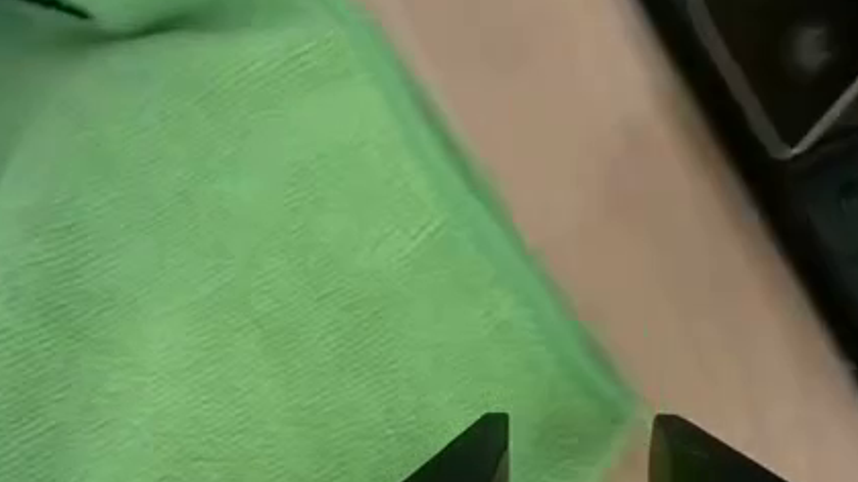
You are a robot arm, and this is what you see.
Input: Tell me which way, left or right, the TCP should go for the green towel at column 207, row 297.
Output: left
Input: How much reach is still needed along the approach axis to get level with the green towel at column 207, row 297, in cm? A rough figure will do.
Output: 4
